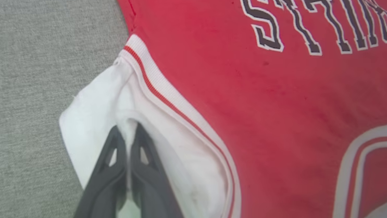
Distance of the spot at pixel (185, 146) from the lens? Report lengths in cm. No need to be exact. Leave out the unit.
15
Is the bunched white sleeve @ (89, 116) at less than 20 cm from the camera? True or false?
true
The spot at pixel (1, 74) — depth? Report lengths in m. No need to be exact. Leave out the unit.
0.13
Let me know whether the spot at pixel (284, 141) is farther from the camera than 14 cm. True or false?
true
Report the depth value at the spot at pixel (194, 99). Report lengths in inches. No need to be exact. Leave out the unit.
7
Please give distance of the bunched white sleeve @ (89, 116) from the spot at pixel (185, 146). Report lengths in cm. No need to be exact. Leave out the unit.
6
